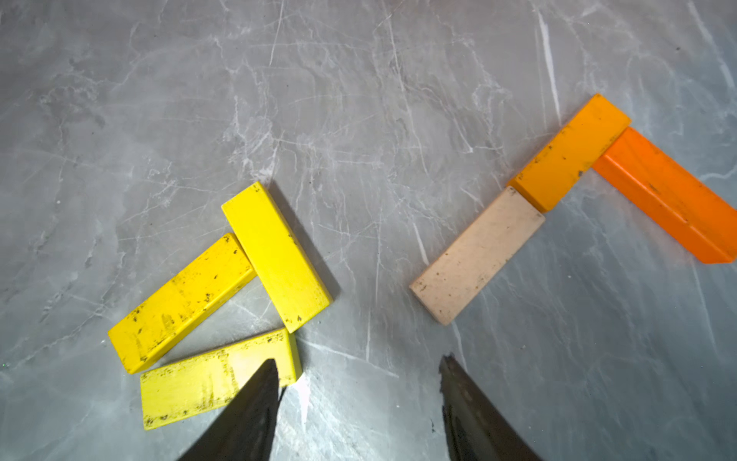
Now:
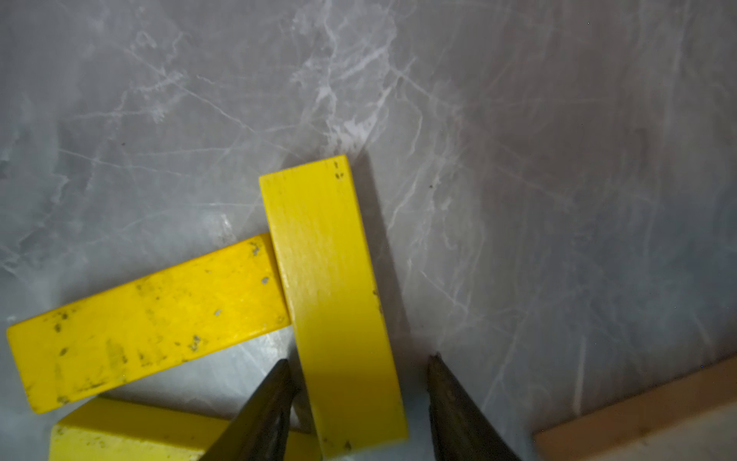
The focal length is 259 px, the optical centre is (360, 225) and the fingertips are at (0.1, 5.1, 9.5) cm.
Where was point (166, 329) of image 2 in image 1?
[191, 296]
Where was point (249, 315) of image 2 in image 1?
[232, 272]
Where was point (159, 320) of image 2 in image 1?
[187, 293]
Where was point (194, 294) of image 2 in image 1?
[202, 273]
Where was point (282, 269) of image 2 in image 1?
[242, 243]
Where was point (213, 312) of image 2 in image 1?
[213, 278]
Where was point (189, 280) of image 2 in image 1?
[198, 267]
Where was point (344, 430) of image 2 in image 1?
[296, 311]
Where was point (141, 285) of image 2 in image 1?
[174, 279]
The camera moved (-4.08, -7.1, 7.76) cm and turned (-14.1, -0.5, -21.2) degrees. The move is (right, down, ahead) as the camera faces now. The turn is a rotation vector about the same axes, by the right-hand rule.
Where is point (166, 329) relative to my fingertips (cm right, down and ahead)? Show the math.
Same point in image 1: (191, 296)
Lens distortion: small
Without the rotation = (191, 296) rotated by (14.1, 0.5, 21.2) degrees = (193, 168)
Disparity in y = 168 - 329 = -161 px
Pixels from centre = 168 - 225 = -57 px
Depth = (focal length * move down - pixels from centre * move ahead) / disparity = (259 * (-7.1) - (-57) * 7.76) / (-161) = (-1838.9 - (-442.32)) / (-161) = -1396.58 / (-161) = 8.7 cm
Right of the camera: about -6.6 cm
Down from the camera: about 3.2 cm
From the fingertips = (right, down, depth) - fingertips = (-6.6, 3.2, 8.7) - (0.1, 5.1, 9.5) = (-6.7, -1.9, -0.8) cm
Between the fingers? no
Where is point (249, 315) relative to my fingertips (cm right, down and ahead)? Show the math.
Same point in image 1: (232, 272)
Lens distortion: small
Without the rotation = (232, 272) rotated by (14.1, 0.5, 21.2) degrees = (237, 160)
Disparity in y = 160 - 315 = -155 px
Pixels from centre = 160 - 225 = -65 px
Depth = (focal length * move down - pixels from centre * move ahead) / disparity = (259 * (-7.1) - (-65) * 7.76) / (-155) = (-1838.9 - (-504.4)) / (-155) = -1334.5 / (-155) = 8.6 cm
Right of the camera: about -3.7 cm
Down from the camera: about 2.8 cm
From the fingertips = (right, down, depth) - fingertips = (-3.7, 2.8, 8.6) - (0.1, 5.1, 9.5) = (-3.8, -2.3, -0.9) cm
Between the fingers? no
